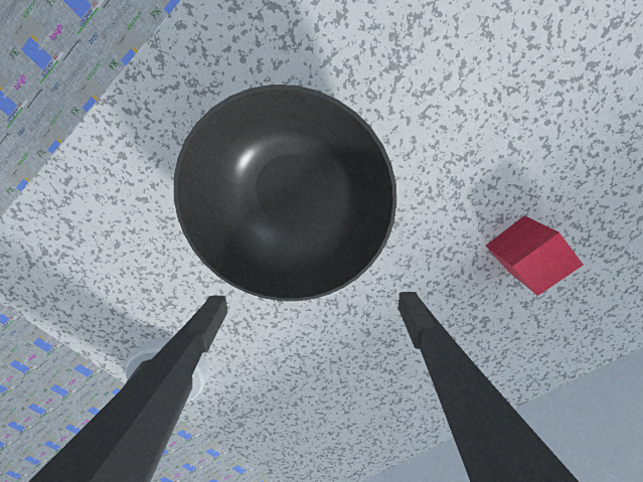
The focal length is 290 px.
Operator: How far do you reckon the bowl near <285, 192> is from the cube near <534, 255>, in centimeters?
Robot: Around 22.6cm, point to point.
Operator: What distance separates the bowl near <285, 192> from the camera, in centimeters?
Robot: It's roughly 26.7cm from the lens.
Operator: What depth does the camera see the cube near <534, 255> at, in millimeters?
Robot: The cube near <534, 255> sits about 250mm away.
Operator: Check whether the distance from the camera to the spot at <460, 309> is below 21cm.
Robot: no
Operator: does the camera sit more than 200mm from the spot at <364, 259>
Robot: yes
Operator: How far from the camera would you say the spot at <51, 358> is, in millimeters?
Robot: The camera is 1360mm from the spot at <51, 358>.
